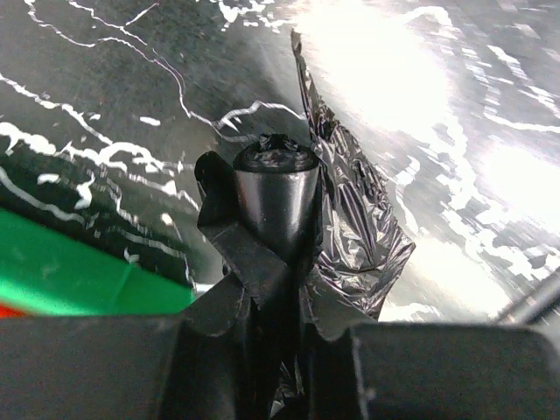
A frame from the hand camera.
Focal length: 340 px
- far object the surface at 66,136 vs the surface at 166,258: the surface at 166,258
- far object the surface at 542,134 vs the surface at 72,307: the surface at 542,134
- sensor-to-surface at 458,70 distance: 18 cm
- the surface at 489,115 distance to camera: 20 cm
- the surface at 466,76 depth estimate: 18 cm
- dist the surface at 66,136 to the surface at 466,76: 22 cm
